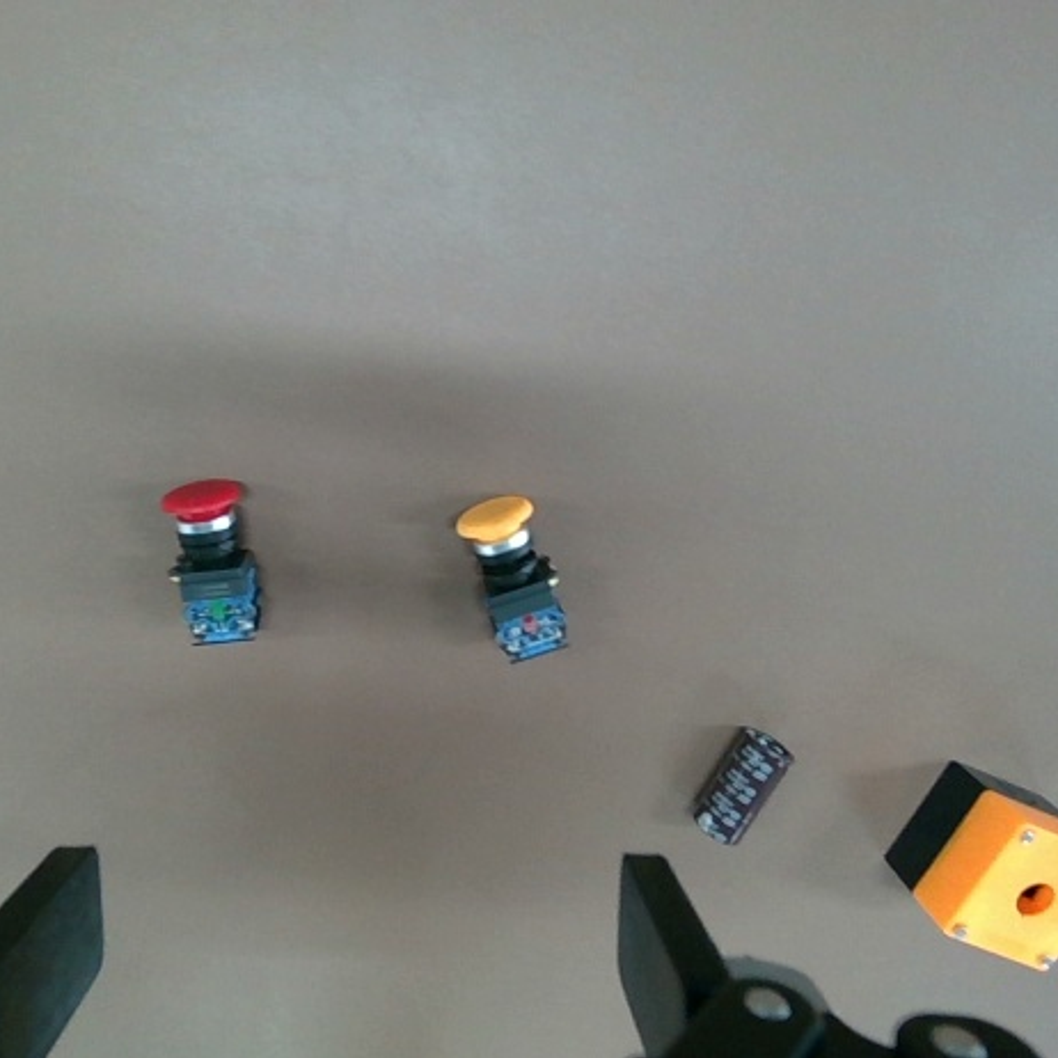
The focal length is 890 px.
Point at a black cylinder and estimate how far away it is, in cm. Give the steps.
Position in the image: (740, 784)
Edges: (707, 832), (770, 737)
Span in the image = √((770 − 707)² + (832 − 737)²) = 114 px
True span ≈ 6.5 cm
Depth = focal length × true span ÷ span in the image = 890 × 6.5 ÷ 114 = 50.7 cm
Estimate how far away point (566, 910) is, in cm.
53.7
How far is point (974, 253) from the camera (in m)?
0.426
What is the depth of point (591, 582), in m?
0.471
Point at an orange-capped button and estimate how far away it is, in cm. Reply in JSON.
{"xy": [509, 575], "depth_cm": 44.3}
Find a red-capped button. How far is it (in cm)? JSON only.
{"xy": [211, 562], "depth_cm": 43.8}
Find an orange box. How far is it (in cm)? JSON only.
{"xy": [1004, 864], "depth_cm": 46.5}
